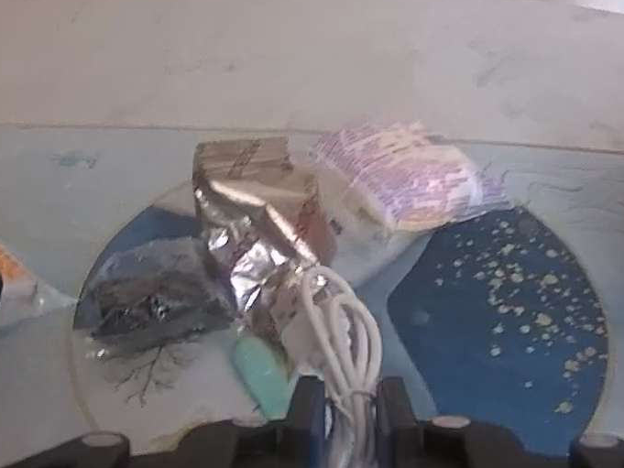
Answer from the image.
Query: Is the silver foil packet located at (259, 221)'s center x pixel coordinate greater than the pink-printed packet located at (406, 175)'s?
a) yes b) no
Result: b)
Query: Suppose the photo is turned upside down. Does the dark packet located at (149, 303) end up nearer the bottom than the silver foil packet located at (259, 221)?
a) yes b) no
Result: b)
Query: If the camera panned left, would the dark packet located at (149, 303)'s distance from the centre of the view grow?
a) yes b) no
Result: b)
Query: Looking at a see-through print of this image from the printed side, is the pink-printed packet located at (406, 175) to the right or left of the dark packet located at (149, 303)?
a) left b) right
Result: b)
Query: Compared with the silver foil packet located at (259, 221), does the dark packet located at (149, 303) have more room between it and the photo's bottom edge?
a) no b) yes
Result: a)
